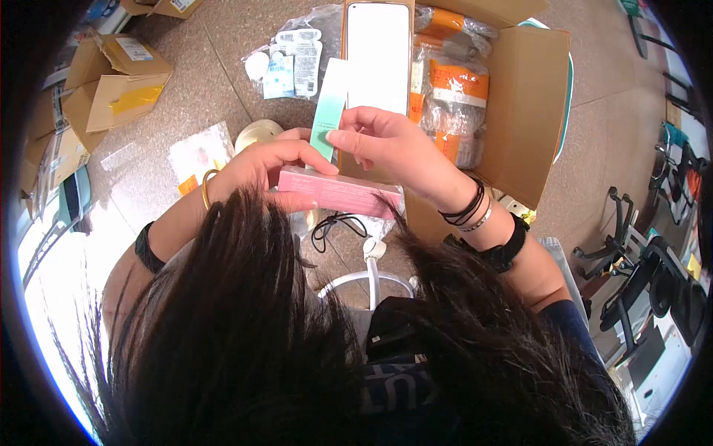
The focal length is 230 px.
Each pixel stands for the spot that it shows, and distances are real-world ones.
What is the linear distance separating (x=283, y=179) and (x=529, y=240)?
25.0 centimetres

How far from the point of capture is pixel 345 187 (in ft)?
0.625

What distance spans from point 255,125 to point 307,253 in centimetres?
35.0

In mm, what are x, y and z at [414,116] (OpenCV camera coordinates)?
(69, -158, 321)

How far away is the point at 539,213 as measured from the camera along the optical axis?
66.0cm

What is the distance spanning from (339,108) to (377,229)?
1.287 feet

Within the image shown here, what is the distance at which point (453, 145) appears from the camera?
1.176 ft

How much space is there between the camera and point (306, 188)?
0.186m

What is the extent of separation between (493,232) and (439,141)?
0.667 ft

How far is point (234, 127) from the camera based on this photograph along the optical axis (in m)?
0.383

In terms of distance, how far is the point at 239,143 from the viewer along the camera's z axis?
1.159 ft

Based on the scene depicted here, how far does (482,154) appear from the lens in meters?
0.351

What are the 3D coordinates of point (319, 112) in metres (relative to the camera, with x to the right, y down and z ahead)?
(-0.042, -0.092, 0.178)

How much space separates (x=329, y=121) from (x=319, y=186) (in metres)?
0.058

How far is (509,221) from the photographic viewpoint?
202 mm

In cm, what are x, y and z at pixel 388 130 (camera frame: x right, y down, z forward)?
(1.7, -7.8, 18.7)

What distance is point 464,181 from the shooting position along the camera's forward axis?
189 millimetres
